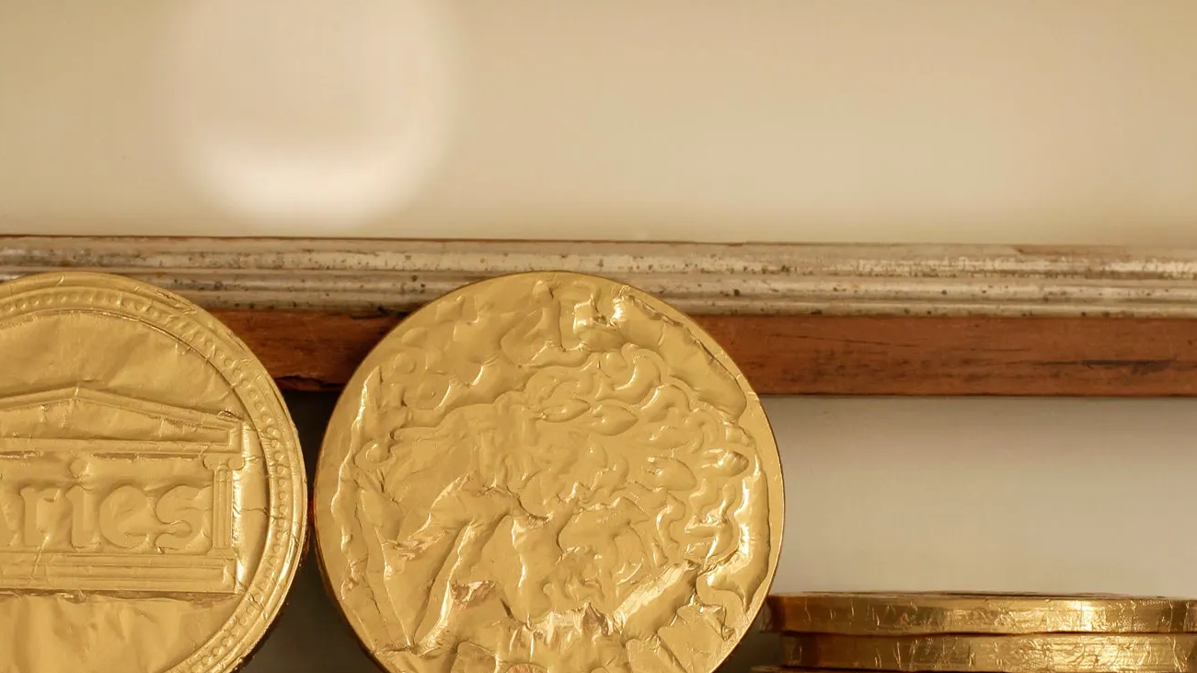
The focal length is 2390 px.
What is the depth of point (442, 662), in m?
0.204
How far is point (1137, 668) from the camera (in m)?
0.193
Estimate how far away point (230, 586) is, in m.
0.203
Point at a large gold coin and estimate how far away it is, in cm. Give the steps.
Location: (550, 506)
Edge pixels: (318, 465), (778, 543)
Size in pixels = sqrt((778 - 318)**2 + (543 - 465)**2) = 467 px
True size ~ 4.1 cm
Depth = focal length * true size / size in pixels = 2390 * 4.1 / 467 = 21.0 cm
